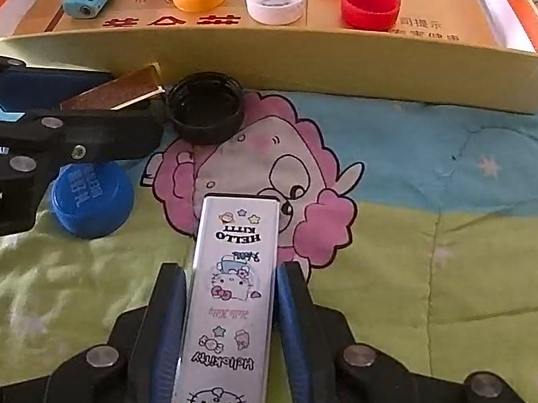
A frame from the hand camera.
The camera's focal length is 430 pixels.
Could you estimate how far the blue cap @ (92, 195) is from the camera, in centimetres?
14cm

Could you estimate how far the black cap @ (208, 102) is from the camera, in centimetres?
17cm

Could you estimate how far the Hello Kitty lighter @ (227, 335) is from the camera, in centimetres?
11cm

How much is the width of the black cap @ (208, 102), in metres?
0.03m

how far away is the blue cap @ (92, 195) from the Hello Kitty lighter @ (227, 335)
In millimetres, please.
67mm

